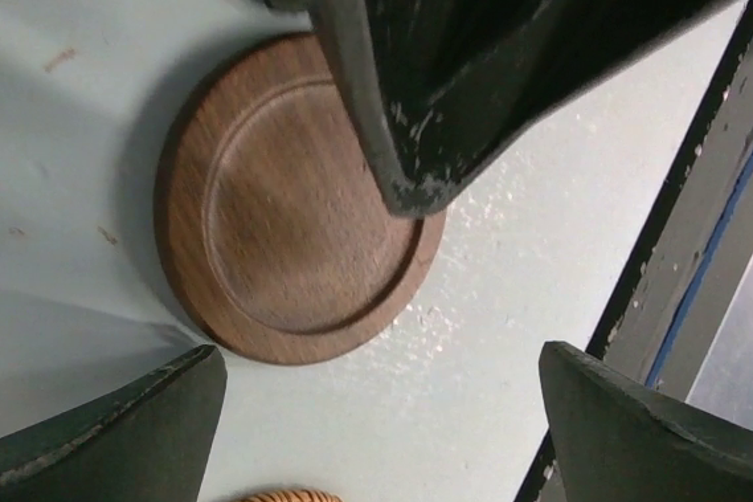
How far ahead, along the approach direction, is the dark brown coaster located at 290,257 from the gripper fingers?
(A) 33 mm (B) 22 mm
B
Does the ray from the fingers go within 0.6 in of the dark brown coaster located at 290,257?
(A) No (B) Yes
A
